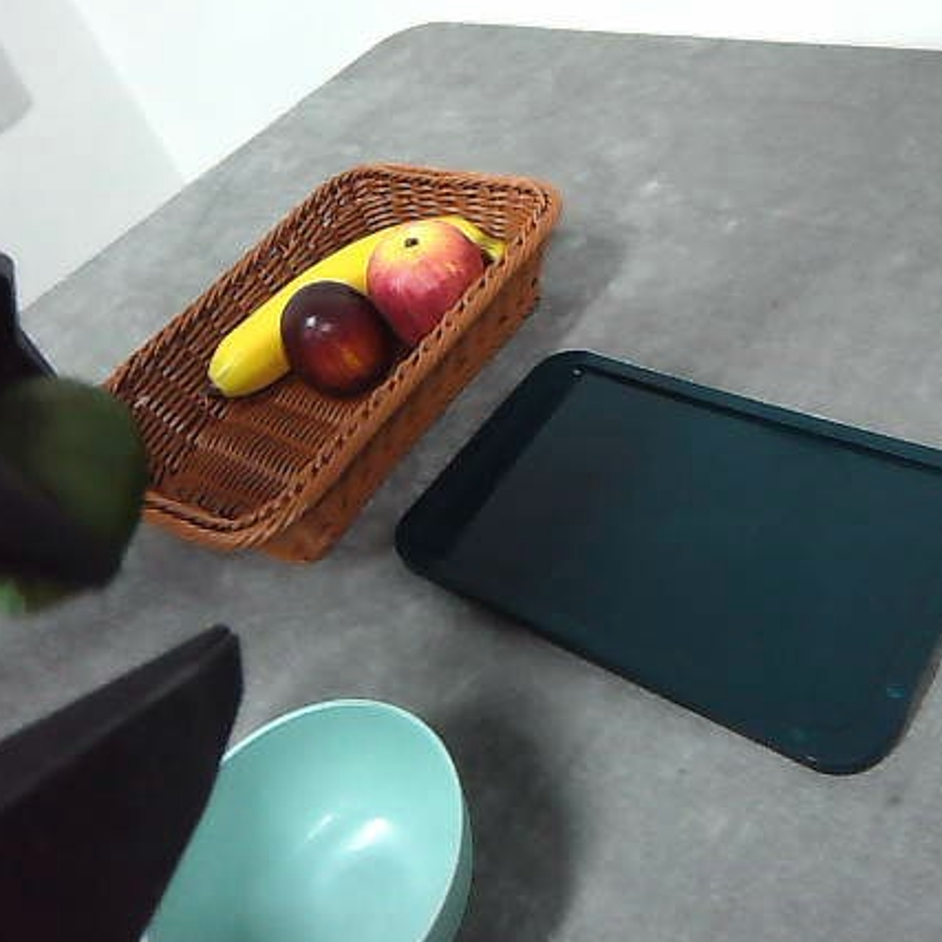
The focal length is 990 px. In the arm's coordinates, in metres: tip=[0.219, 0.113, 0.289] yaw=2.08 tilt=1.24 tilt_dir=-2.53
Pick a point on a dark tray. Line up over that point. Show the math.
Dark tray: pixel (709, 554)
Spot straight below the gripper: below the picture
Offset right in the picture ~ -0.022 m
Offset up in the picture ~ 0.235 m
Picture right, in the arm's axes = (cos(yaw), sin(yaw)) = (cos(2.08), sin(2.08)) = (-0.487, 0.873)
Picture up, in the arm's axes = (-sin(yaw), cos(yaw)) = (-0.873, -0.487)
Move = offset right * picture right + offset up * picture up = -0.022 * (-0.487, 0.873) + 0.235 * (-0.873, -0.487) = (-0.194, -0.134) m
Goal = tip + move = (0.219, 0.113) + (-0.194, -0.134) = (0.025, -0.021) m
Distance to move = sqrt((-0.194)**2 + (-0.134)**2) = 0.236 m
Lined up before the move (within 0.02 m)? 0.236 >= 0.02, so no
